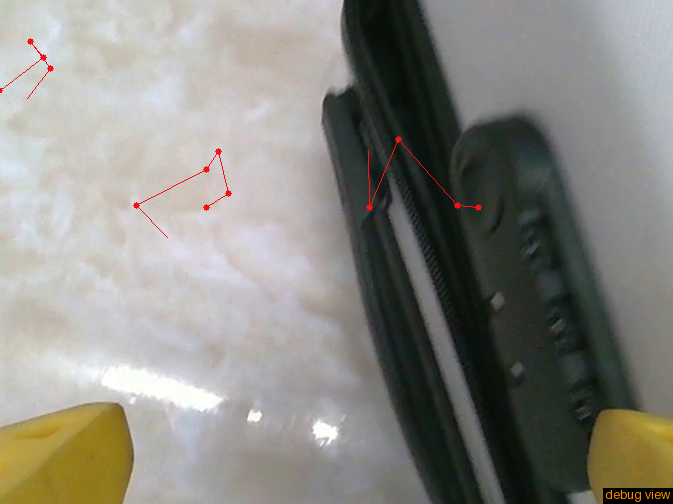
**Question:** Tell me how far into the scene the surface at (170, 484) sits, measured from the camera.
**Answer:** Around 24.8 centimeters.

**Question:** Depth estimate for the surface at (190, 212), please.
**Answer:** Depth: 27.8 centimeters.

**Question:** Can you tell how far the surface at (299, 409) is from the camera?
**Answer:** Somewhere near 26.0 centimeters.

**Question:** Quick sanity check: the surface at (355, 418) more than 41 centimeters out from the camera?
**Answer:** No

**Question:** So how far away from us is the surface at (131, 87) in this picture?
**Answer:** It's about 29.1 centimeters away.

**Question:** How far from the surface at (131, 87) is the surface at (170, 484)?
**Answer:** ~19.2 centimeters

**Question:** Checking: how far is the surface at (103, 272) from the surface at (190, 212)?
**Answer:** About 4.9 centimeters apart.

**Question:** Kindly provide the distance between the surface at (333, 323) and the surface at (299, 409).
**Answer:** I'd say 4.2 centimeters.

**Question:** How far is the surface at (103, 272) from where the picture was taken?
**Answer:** Estimated at 26.7 centimeters.

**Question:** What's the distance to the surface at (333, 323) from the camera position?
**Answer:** That's 27.0 centimeters.

